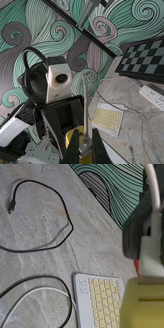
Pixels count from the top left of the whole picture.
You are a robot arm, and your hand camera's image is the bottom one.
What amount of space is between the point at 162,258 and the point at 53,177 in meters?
0.505

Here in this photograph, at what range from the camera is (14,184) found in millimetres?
481

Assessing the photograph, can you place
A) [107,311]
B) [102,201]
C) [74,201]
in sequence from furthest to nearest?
1. [102,201]
2. [74,201]
3. [107,311]

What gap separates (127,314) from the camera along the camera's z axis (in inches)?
2.96

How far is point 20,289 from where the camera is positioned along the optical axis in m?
0.396

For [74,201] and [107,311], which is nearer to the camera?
[107,311]

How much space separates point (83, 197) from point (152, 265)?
0.523 meters

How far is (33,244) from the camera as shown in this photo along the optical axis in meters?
0.446

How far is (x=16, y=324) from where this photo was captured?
14.55 inches

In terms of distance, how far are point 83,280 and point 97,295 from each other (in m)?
0.044

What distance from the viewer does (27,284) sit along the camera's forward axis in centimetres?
40.5

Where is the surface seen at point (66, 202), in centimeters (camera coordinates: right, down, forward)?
(-3.0, -9.8, 54.8)

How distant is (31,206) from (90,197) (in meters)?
0.187

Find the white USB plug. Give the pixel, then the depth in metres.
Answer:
[152,260], 0.093 metres

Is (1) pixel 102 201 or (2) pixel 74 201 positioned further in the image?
(1) pixel 102 201

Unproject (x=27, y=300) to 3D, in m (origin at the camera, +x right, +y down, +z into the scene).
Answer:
(-0.082, 0.085, 0.393)

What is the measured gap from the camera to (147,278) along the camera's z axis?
0.094 m

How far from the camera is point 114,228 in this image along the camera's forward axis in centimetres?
62.7
